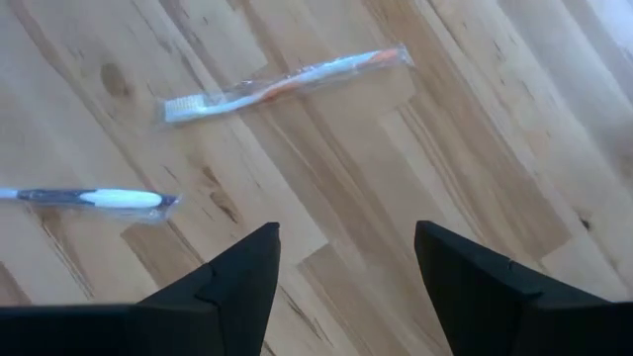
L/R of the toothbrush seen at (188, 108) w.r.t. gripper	left
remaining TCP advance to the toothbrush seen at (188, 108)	6.2 inches
